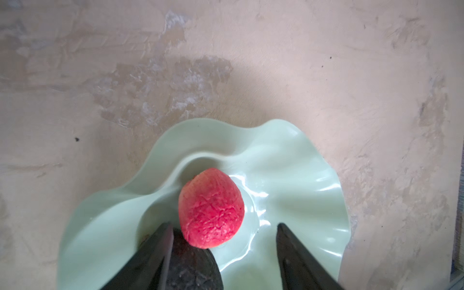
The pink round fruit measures 5.0 centimeters across.
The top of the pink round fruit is 5.8 centimeters above the table.
